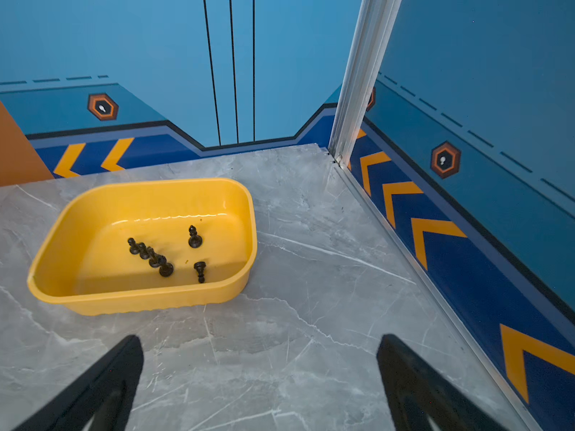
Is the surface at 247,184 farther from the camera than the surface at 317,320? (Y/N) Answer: Y
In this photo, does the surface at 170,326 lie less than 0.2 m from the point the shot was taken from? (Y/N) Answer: N
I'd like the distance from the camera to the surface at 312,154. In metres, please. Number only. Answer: 0.520
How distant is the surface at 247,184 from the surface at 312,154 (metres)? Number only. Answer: 0.162
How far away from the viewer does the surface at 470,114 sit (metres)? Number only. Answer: 0.320
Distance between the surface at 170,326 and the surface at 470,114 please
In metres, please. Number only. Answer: 0.431
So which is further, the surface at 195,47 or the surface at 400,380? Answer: surface at 195,47
